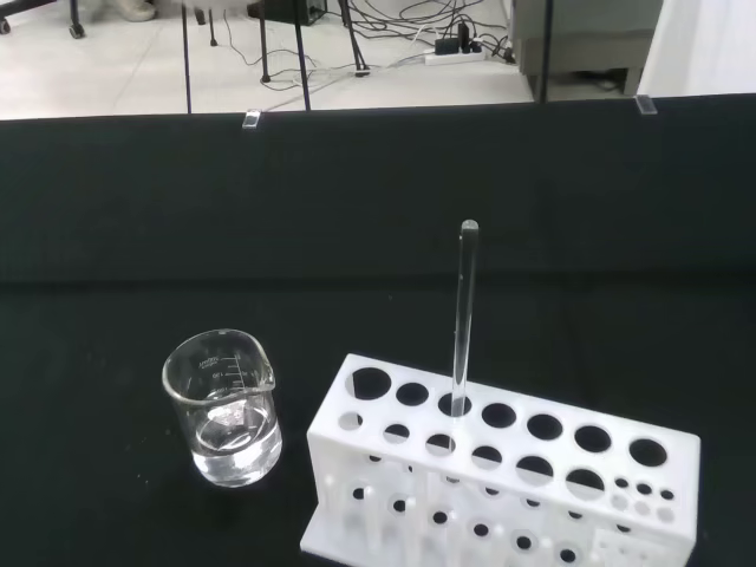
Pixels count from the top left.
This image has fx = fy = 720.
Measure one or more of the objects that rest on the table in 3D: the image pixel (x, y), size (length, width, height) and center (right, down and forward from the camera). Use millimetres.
1. glass beaker: [220, 384], [68, 66, 98], [-107, 90, 517] mm

